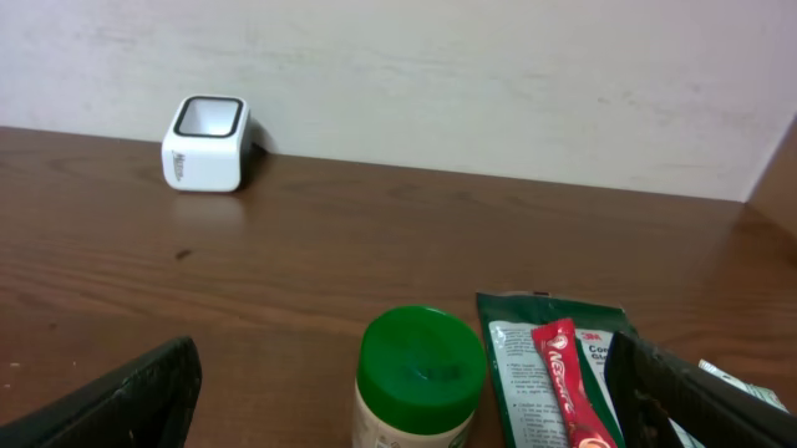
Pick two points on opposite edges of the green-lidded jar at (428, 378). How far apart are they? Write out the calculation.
Real size ≈ 6.2 cm
Opposite edges: (356, 374), (482, 382)
Apparent size = √((482 - 356)² + (382 - 374)²) = 126 px
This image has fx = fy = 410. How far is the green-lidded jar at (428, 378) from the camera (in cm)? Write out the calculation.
Distance from the camera = focal length · real size / apparent size = 410 · 6.2 / 126 = 20.2 cm
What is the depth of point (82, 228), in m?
0.406
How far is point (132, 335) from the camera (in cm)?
30.0
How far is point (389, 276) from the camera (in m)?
0.391
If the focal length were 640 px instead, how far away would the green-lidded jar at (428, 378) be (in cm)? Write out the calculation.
Distance from the camera = focal length · real size / apparent size = 640 · 6.2 / 126 = 31.5 cm
